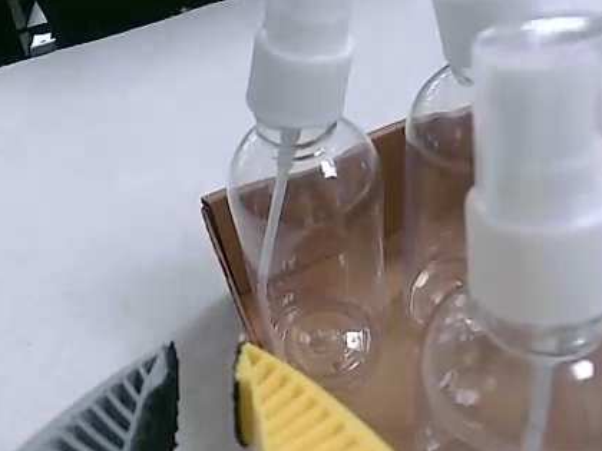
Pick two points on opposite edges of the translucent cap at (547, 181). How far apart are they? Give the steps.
True span: about 4.4 cm
Edges: (547, 19), (547, 324)
Apparent span = 324 - 19 = 305 px
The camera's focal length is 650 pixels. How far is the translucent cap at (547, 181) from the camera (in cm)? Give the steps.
Depth = focal length * true span / apparent span = 650 * 4.4 / 305 = 9.4 cm
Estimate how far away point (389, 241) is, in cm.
26.0
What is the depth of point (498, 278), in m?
0.099
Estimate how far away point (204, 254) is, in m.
0.271
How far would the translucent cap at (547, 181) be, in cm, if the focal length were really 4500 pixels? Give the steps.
Depth = focal length * true span / apparent span = 4500 * 4.4 / 305 = 64.9 cm
